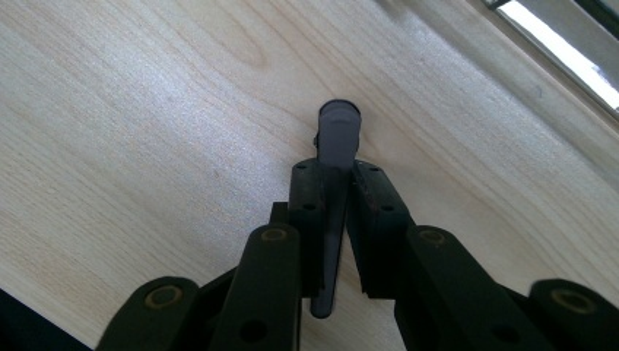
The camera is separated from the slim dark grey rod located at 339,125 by 8.3 cm.
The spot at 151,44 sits 10.3 cm from the camera.
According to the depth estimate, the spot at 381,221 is 7.2 cm from the camera.
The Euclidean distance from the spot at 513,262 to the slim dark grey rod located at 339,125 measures 8.2 cm.
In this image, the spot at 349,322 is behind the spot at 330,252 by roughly 2.6 cm.
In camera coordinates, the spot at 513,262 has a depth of 11.1 cm.
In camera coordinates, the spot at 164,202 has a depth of 11.4 cm.
